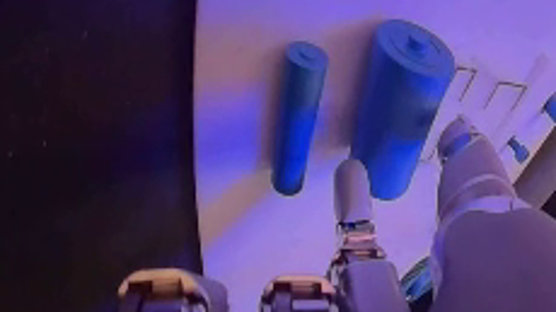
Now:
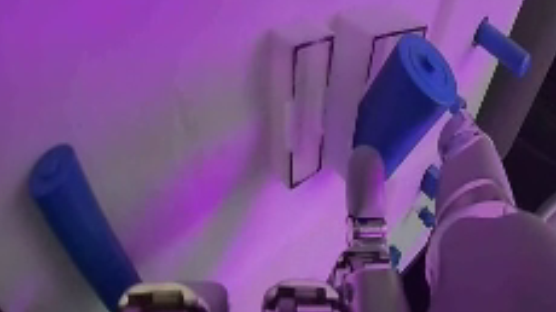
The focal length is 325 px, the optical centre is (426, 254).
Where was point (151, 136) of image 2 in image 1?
[351, 75]
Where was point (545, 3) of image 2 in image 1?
out of view
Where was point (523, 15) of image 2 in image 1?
out of view
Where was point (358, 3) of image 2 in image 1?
[488, 52]
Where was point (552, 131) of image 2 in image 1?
out of view
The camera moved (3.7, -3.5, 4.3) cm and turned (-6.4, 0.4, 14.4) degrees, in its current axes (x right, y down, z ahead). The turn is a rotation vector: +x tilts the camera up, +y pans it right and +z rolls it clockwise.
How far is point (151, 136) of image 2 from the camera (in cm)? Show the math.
In image 1: (351, 75)
Lens distortion: too large to triangulate
Estimated depth ≈ 7.6 cm
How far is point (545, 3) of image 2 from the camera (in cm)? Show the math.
In image 1: out of view, so can't triangulate
Estimated depth ≈ 35.0 cm
